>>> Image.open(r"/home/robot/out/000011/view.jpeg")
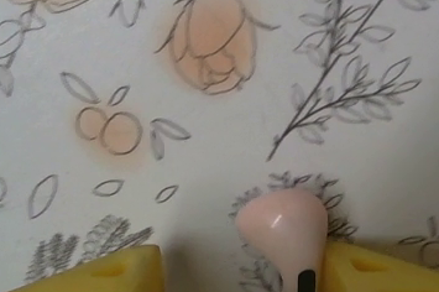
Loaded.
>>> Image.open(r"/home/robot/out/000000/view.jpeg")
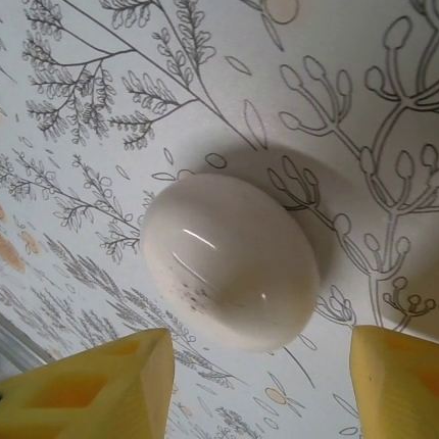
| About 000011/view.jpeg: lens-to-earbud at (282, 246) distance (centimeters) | 8.6 |
